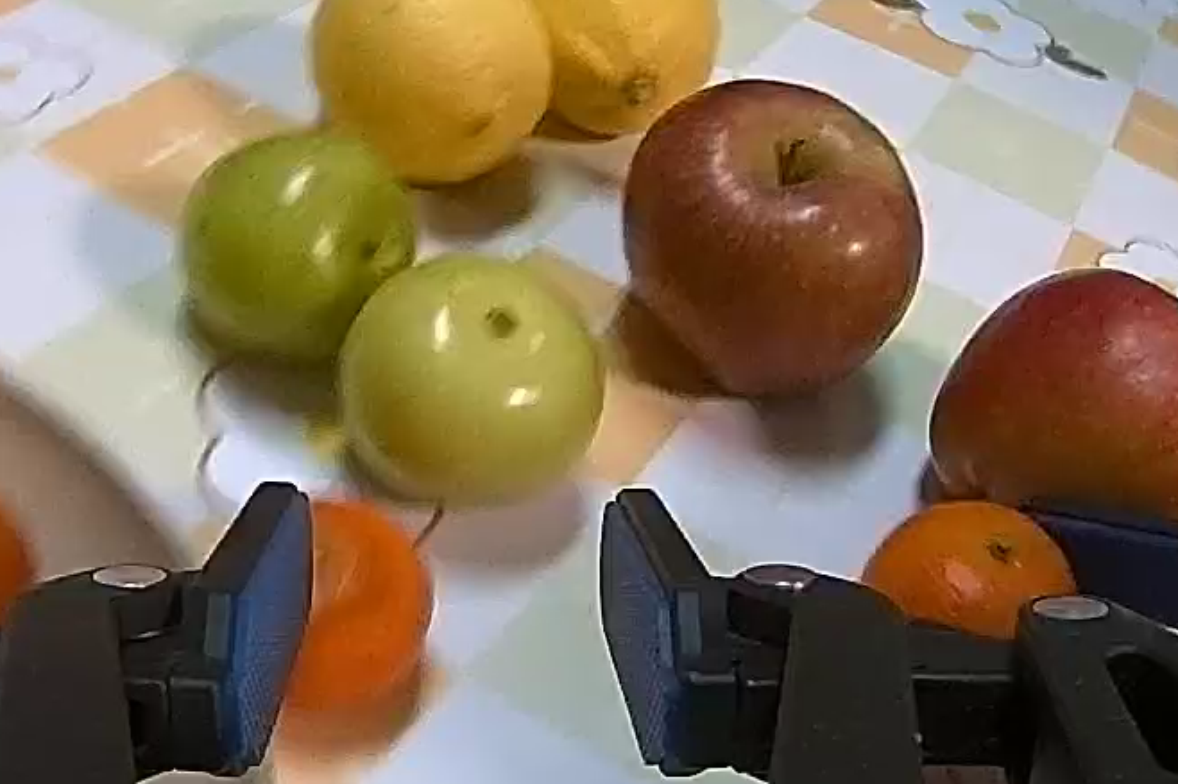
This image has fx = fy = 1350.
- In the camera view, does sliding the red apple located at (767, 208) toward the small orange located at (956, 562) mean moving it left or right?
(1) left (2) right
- 2
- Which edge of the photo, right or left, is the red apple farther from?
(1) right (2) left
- 2
